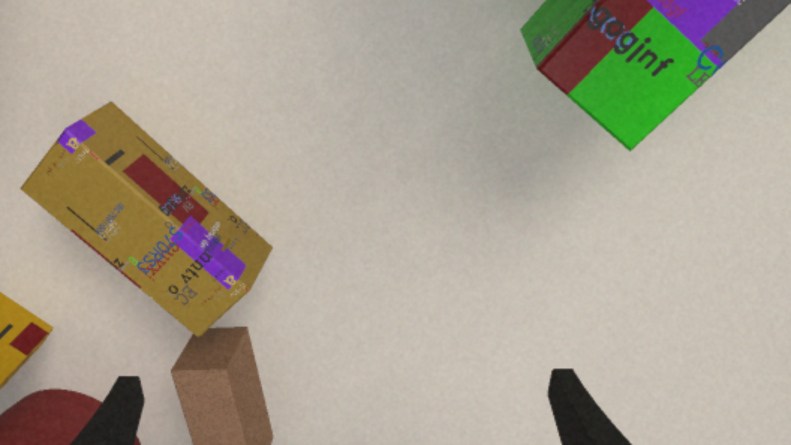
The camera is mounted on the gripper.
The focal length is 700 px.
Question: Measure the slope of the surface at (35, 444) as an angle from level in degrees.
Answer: 85

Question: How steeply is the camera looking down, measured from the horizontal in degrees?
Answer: 65

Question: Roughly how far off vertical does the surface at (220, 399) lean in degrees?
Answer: 90

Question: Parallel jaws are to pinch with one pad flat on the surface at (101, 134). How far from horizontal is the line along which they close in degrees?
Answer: 0

